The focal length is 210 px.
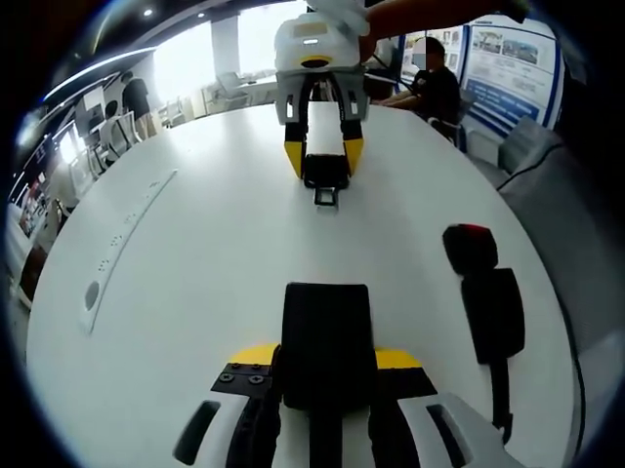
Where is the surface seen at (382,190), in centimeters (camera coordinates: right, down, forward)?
(7.2, -7.2, 23.4)

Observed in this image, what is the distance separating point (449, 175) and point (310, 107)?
43.6 cm

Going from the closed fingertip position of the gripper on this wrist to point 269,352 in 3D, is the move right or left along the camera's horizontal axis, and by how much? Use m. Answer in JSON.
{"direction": "left", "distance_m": 0.031}

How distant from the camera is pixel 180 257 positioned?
17.3 cm

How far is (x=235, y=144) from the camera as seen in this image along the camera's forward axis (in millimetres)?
333

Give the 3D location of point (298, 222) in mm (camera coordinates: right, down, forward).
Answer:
(-23, -27, 199)

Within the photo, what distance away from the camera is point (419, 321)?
0.452ft

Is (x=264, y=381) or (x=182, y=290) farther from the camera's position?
(x=182, y=290)

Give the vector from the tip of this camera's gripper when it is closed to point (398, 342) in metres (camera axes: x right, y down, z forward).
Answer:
(0.050, 0.007, 0.014)

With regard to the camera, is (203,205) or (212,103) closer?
(203,205)

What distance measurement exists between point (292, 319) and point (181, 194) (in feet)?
0.851

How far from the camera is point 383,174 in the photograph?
25.8 cm

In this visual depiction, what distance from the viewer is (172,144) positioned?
1.310 ft

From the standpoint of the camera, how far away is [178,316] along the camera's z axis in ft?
0.448

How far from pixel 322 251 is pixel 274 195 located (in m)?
0.097

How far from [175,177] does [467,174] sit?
508 mm

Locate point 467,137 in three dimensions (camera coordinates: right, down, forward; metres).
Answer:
(0.888, -0.692, 0.899)

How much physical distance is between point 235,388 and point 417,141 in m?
0.454

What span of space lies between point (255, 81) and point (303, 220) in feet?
6.866

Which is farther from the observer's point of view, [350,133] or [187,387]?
[350,133]

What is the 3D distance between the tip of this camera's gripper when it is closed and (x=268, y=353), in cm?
3.9

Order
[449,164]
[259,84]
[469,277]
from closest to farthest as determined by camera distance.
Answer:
1. [469,277]
2. [449,164]
3. [259,84]

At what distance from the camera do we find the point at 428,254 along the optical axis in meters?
0.176

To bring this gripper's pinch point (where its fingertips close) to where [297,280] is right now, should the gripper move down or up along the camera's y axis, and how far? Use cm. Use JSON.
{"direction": "up", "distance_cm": 3.5}

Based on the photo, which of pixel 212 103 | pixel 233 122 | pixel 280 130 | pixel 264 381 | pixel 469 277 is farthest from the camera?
pixel 212 103

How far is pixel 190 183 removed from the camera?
256 mm

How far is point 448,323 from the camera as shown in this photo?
0.135 metres
